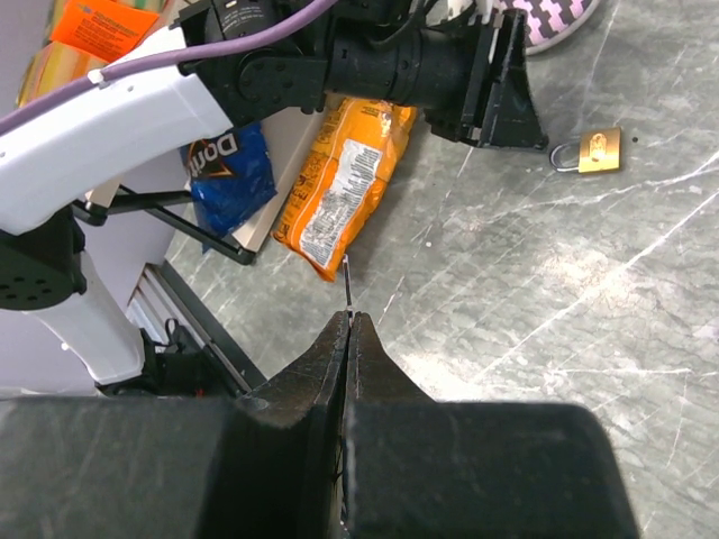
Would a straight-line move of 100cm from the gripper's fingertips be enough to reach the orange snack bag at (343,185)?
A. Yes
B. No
A. Yes

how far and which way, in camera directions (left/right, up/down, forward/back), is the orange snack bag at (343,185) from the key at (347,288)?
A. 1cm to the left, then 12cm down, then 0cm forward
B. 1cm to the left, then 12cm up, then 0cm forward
B. 1cm to the left, then 12cm up, then 0cm forward

